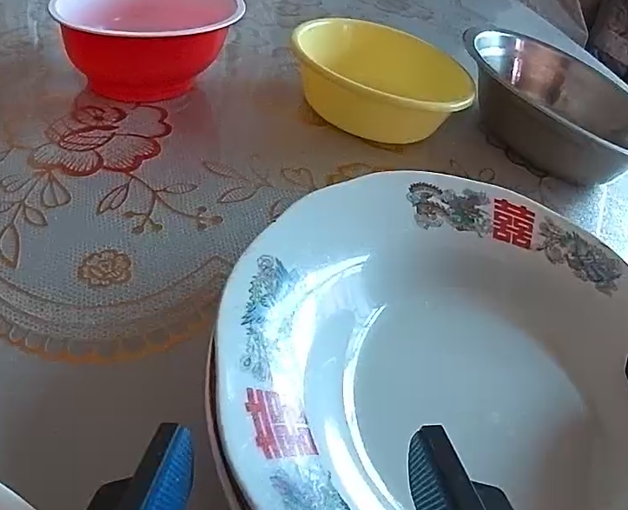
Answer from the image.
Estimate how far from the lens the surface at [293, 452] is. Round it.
Approx. 13 cm.

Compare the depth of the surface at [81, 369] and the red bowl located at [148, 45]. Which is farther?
The red bowl located at [148, 45].

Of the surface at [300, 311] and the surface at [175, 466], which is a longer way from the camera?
The surface at [300, 311].

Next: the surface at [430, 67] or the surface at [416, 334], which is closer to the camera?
The surface at [416, 334].

